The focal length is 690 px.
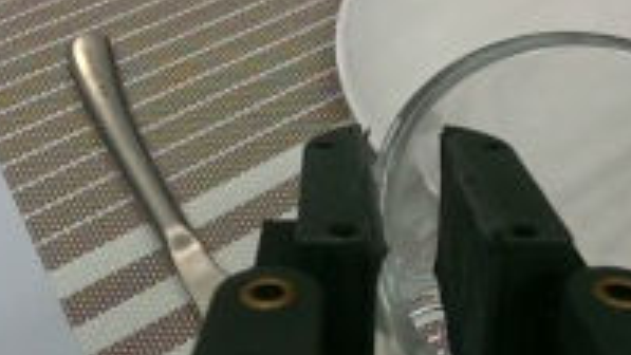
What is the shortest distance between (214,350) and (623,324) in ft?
0.129

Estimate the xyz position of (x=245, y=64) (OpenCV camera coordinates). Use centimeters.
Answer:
(-2.8, -4.6, 27.8)

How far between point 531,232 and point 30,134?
0.225m

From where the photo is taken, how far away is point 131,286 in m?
0.225

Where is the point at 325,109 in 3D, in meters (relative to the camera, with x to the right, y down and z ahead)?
(0.004, -0.026, 0.264)

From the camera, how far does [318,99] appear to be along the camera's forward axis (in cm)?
26.6

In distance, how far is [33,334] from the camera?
217 millimetres

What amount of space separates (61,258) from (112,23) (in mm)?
112

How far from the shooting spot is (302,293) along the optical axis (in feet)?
0.242

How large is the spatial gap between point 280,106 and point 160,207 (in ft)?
0.202

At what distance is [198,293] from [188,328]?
11 mm

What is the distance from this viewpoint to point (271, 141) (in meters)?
0.256

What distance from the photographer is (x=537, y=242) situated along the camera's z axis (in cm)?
7.6

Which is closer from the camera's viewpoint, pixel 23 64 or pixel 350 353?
pixel 350 353

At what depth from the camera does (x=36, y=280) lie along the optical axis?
22.8cm

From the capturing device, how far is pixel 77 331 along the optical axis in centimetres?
21.7

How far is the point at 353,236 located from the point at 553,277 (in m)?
0.023

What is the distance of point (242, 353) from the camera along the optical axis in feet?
0.211

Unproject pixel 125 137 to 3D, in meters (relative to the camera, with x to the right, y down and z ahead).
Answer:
(-0.068, -0.015, 0.252)
